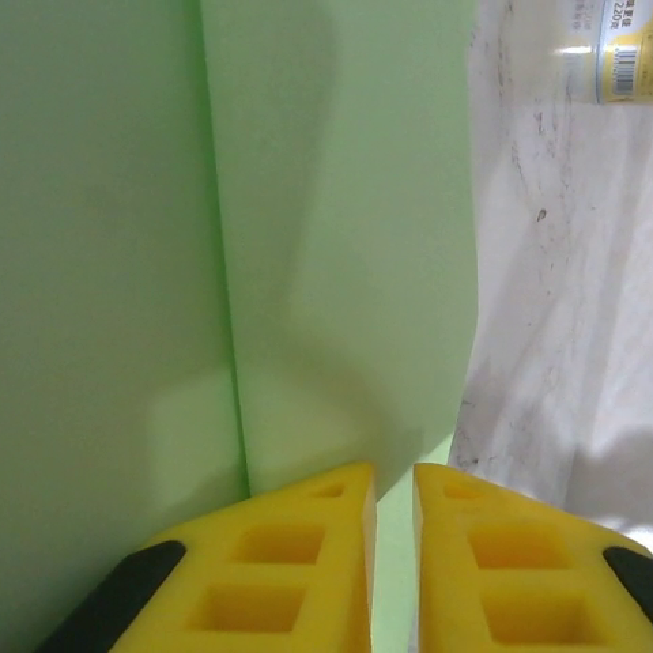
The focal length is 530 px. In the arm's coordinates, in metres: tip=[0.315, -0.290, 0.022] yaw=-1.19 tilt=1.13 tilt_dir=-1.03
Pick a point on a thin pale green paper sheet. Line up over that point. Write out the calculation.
Thin pale green paper sheet: pixel (340, 98)
Going straight down, the gripper lands at: (374, 483)
Offset right in the image ≈ 0.001 m
Offset up in the image ≈ 0.064 m
Image right, in the arm's axes = (cos(yaw), sin(yaw)) = (cos(-1.19), sin(-1.19)) = (0.372, -0.928)
Image up, in the arm's axes = (-sin(yaw), cos(yaw)) = (0.928, 0.372)
Move = offset right × image right + offset up × image up = 0.001 × (0.372, -0.928) + 0.064 × (0.928, 0.372) = (0.060, 0.023) m
Target = tip + move = (0.315, -0.290) + (0.060, 0.023) = (0.375, -0.267) m
Length of the move = √(0.060² + 0.023²) = 0.064 m
Lined up before the move (within 0.02 m)? 0.064 ≥ 0.02, so no
